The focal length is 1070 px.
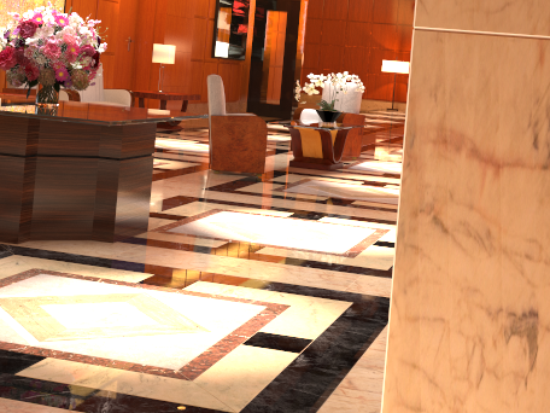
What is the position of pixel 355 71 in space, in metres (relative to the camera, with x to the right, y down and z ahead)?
(2.53, -4.22, 33.42)

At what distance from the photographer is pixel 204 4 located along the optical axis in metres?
19.7

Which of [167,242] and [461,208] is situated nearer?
[461,208]

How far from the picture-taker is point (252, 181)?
33.3 ft

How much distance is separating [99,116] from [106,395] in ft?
8.90

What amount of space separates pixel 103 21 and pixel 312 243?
958cm

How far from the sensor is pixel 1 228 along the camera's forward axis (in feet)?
20.0

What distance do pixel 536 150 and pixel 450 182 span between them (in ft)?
0.41

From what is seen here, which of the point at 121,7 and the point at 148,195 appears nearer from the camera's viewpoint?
the point at 148,195

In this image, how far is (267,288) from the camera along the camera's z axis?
548cm

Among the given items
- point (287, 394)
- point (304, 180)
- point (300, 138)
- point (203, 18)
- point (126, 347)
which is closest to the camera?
point (287, 394)

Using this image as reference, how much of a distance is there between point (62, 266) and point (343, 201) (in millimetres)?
4038

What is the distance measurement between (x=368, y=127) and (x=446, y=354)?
20.2 metres

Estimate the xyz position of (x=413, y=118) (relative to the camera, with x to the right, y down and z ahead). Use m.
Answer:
(0.19, -0.12, 1.49)

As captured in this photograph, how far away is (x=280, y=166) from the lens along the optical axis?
11.9m

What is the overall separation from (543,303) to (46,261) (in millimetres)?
4495

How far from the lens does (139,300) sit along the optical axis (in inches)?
197

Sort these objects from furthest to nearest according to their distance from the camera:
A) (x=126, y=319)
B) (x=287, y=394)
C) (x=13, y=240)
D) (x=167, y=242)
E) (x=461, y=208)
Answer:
(x=167, y=242) > (x=13, y=240) > (x=126, y=319) > (x=287, y=394) > (x=461, y=208)

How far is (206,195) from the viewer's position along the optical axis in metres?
8.90

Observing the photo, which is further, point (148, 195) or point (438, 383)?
point (148, 195)

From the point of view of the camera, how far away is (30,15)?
21.3 feet

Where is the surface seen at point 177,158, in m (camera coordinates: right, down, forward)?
(-1.06, -0.52, 11.76)

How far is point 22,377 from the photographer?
3739 millimetres
